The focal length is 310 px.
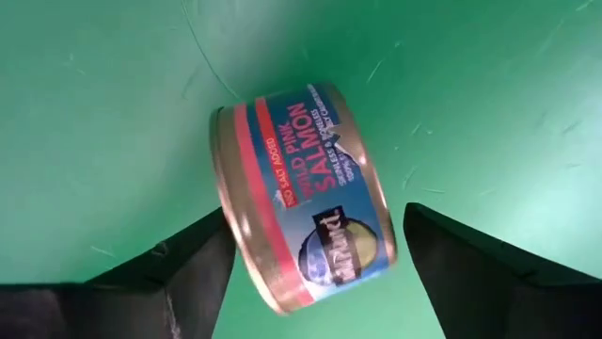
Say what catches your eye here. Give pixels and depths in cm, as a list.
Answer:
- pink-salmon can [301, 192]: 8.7 cm

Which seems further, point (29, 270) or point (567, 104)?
point (29, 270)

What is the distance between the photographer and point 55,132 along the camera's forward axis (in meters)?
0.163

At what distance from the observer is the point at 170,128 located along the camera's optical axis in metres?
0.164

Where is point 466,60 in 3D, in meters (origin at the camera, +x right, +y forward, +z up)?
(0.088, 0.160, 0.056)

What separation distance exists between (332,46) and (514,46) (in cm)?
9.5

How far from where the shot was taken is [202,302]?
0.245 feet

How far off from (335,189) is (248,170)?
0.025 m

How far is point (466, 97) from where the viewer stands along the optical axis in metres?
0.167

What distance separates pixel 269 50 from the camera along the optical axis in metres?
0.153

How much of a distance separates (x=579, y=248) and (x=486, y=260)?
207 mm

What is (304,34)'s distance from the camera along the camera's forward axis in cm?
15.2

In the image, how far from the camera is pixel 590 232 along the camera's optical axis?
20.1 centimetres

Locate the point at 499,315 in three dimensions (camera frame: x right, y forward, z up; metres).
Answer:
(0.043, 0.065, -0.032)

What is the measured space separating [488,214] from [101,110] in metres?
0.234

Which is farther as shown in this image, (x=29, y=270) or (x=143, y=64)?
(x=29, y=270)

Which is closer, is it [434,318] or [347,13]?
[347,13]

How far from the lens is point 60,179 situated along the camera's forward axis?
17.2 centimetres
